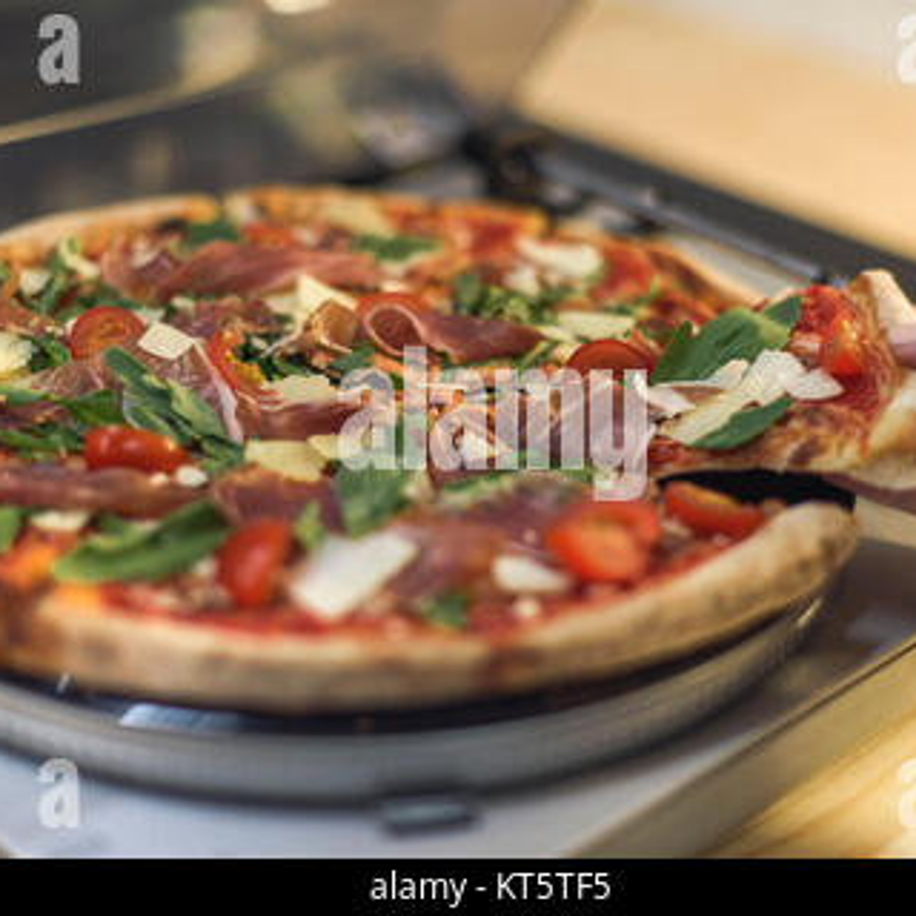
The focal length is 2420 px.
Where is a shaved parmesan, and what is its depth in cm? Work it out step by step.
Location: (751, 390)
Edge pixels: (662, 430), (822, 370)
Size in the image = sqrt((822 - 662)**2 + (430 - 370)**2) = 171 px
Actual size ~ 5.4 cm
Depth = focal length * actual size / size in the image = 2420 * 5.4 / 171 = 76.4 cm
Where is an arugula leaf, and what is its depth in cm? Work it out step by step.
Location: (147, 548)
Edge pixels: (55, 573), (227, 525)
Size in the image = sqrt((227 - 55)**2 + (573 - 525)**2) = 179 px
Actual size ~ 5.1 cm
Depth = focal length * actual size / size in the image = 2420 * 5.1 / 179 = 68.9 cm
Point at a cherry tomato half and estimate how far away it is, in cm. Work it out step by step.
Location: (605, 539)
Edge pixels: (548, 548), (656, 533)
Size in the image = sqrt((656 - 548)**2 + (548 - 533)**2) = 109 px
Actual size ~ 3.1 cm
Depth = focal length * actual size / size in the image = 2420 * 3.1 / 109 = 68.8 cm
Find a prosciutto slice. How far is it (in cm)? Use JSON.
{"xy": [78, 488], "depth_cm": 71.1}
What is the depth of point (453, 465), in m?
0.745
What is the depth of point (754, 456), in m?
0.749
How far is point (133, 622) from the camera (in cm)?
65.9
